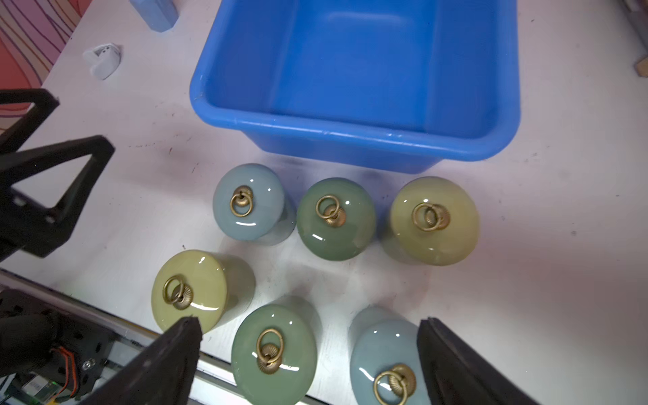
What's the grasp width for the lid at (336, 213), in mm? -> Just about 79 millimetres.
Please determine how far apart the lid at (336, 213) and the pale blue tea canister at (253, 207) are. Measure in mm. -> Roughly 86 millimetres in a straight line.
Range to the pale blue tea canister at (253, 207), in mm? -> Estimated at 234 millimetres.
the depth at the lid at (336, 213), in mm? -> Roughly 218 millimetres.
